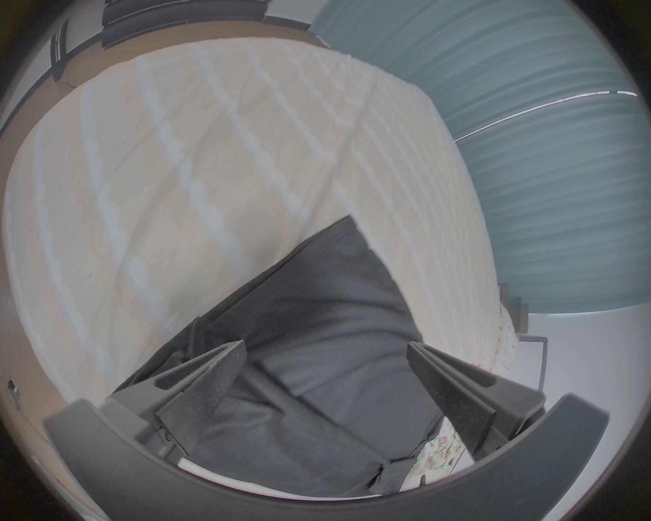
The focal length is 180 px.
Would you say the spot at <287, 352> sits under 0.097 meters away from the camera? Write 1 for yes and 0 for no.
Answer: 0
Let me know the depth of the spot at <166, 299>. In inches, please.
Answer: 4.2 inches.
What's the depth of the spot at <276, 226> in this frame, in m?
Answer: 0.163 meters.
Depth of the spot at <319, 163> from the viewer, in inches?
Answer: 7.8 inches.
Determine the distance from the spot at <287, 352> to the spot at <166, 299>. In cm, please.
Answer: 11.0 centimeters.
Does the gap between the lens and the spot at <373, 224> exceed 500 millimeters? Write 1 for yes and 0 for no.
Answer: 0
